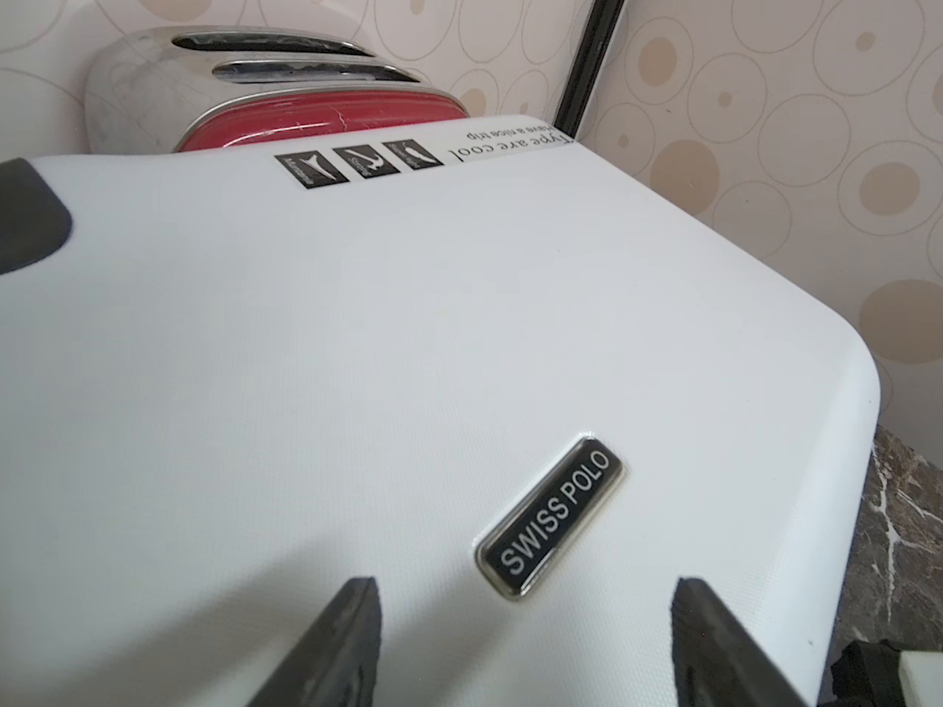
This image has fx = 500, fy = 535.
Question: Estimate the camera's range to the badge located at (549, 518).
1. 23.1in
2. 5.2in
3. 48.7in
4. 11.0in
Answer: 2

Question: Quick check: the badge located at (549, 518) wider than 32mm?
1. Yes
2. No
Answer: 2

